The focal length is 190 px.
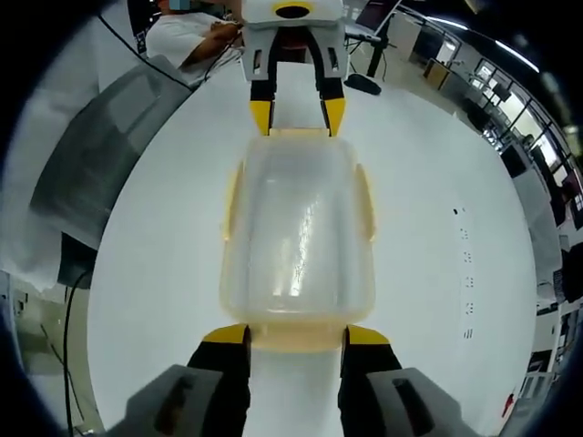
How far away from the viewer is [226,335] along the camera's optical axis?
8.6 cm

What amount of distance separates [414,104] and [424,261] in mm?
500

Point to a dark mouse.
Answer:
(363, 89)

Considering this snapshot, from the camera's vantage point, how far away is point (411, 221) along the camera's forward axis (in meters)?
0.235

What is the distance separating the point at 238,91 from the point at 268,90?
28.9cm

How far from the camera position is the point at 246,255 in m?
0.185

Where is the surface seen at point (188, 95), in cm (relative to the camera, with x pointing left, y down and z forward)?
(26.7, -35.3, 34.3)

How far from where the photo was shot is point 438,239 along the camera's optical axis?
227 mm

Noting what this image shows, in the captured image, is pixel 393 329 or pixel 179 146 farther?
pixel 179 146

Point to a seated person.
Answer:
(196, 36)

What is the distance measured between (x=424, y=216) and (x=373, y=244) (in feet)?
0.369

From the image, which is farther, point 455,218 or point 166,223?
point 455,218

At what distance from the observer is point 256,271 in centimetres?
18.0

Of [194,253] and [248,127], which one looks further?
[248,127]

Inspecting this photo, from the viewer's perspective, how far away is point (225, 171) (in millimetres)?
248

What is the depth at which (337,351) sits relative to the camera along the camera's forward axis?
0.172 metres

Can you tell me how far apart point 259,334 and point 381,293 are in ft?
0.494

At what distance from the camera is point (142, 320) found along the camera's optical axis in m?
0.166

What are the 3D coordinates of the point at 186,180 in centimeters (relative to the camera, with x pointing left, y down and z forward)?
(15.4, -7.5, 24.1)
